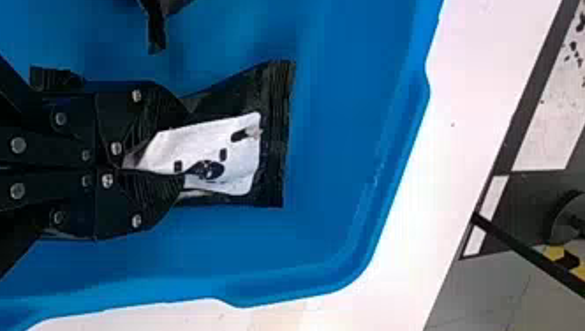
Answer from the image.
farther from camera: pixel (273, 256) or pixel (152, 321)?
Pixel (152, 321).
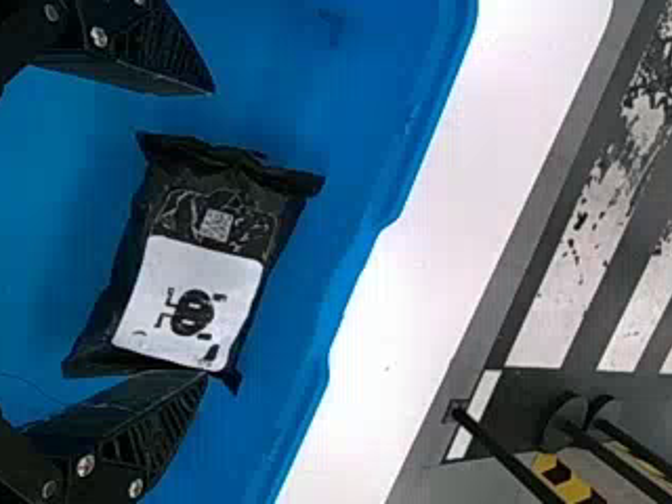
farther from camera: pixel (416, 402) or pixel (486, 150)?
Pixel (416, 402).
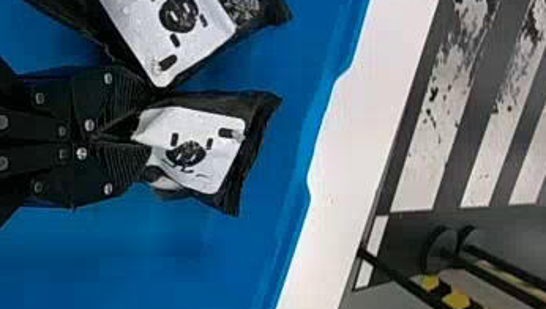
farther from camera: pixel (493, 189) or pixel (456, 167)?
Pixel (493, 189).
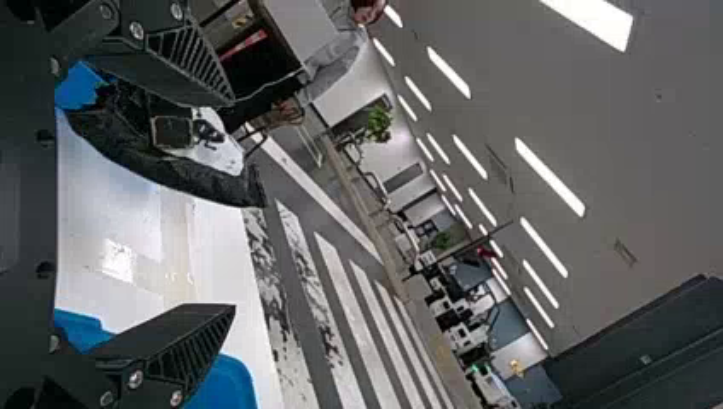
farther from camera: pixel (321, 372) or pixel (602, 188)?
Pixel (602, 188).
